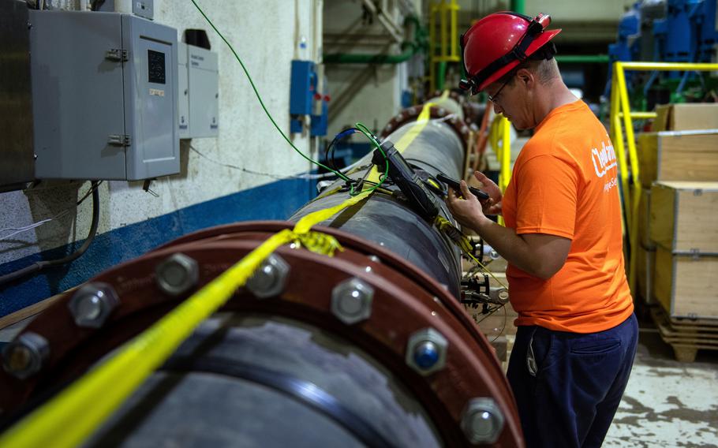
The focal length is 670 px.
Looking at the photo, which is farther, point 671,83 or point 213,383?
point 671,83

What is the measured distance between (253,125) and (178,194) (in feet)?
3.70

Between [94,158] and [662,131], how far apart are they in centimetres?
329

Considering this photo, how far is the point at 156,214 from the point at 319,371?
2446 millimetres

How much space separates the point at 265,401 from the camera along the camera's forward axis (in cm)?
71

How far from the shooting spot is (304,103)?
199 inches

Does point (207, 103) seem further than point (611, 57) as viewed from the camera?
No

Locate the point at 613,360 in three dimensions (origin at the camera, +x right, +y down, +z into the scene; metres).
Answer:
(0.64, 0.34, 1.68)

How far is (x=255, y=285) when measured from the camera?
85 centimetres

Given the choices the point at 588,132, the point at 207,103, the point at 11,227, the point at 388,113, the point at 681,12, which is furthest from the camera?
the point at 388,113

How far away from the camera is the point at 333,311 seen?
2.77 feet

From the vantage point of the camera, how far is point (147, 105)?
7.77 feet

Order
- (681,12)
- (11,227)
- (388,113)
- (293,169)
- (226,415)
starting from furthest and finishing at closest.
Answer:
(388,113) → (681,12) → (293,169) → (11,227) → (226,415)

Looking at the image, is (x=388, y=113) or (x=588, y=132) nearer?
(x=588, y=132)

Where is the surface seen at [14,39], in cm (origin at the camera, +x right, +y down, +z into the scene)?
(-101, -54, 198)

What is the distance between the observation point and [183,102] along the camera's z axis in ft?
9.60

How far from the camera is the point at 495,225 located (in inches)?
61.8

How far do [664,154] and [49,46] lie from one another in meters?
3.20

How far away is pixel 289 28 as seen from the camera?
5.00 meters

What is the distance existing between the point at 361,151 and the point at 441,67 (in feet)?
14.7

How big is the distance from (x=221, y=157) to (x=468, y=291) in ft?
7.08

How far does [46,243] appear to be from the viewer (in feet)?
7.54

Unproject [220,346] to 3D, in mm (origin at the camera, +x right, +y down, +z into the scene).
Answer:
(-165, 146, 801)
